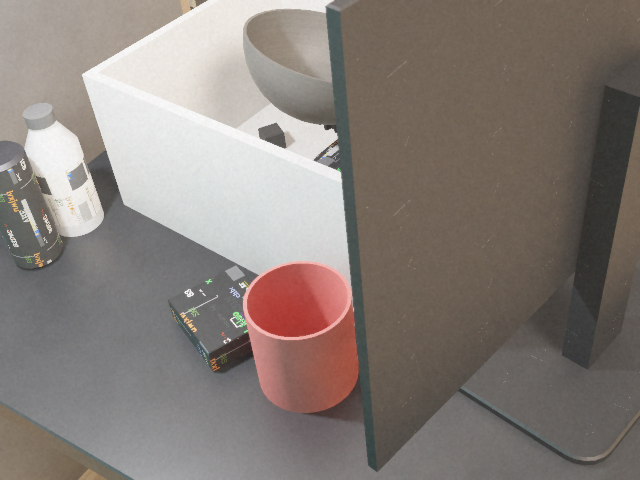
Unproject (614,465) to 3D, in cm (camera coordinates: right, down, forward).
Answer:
(22.9, 17.5, 64.3)

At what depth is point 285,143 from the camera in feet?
3.235

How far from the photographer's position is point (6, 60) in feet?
3.602

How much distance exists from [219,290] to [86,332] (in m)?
0.137

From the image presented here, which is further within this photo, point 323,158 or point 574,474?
point 323,158

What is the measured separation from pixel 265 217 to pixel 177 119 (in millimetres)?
122

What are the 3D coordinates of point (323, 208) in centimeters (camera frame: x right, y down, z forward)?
(0.3, -2.7, 69.9)

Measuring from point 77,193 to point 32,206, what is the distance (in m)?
0.061

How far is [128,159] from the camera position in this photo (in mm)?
873

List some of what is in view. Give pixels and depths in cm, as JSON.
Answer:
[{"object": "box", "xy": [215, 317], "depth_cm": 76.2}, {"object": "bottle", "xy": [61, 172], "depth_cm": 85.4}]

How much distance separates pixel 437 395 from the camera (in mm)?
554

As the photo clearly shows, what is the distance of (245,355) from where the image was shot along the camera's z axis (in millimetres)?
760

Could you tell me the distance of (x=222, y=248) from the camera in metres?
0.855

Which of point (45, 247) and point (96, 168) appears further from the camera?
point (96, 168)

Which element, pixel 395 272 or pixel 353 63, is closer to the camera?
pixel 353 63

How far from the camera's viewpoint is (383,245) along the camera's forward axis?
1.373 feet

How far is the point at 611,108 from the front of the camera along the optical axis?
21.30 inches

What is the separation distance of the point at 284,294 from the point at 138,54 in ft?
1.049
